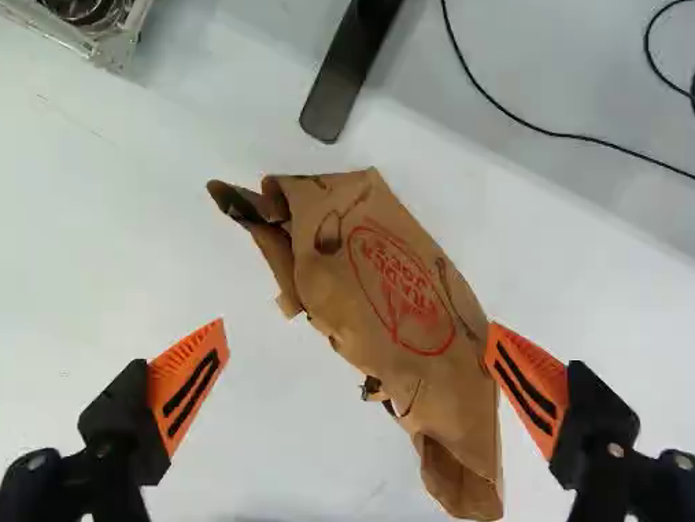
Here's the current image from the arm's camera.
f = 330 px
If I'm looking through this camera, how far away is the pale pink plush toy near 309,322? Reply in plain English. The camera can't see the pale pink plush toy from here.
Is the spot at pixel 7,224 or the spot at pixel 92,441 the nearer one? Reply in plain English. The spot at pixel 92,441, by the look of it.
Estimate the distance from the camera to the brown bag near 377,288. Reply in plain English. Estimated at 349 mm.
Report the depth value at the spot at pixel 183,265. Reply in plain English. About 581 mm from the camera.
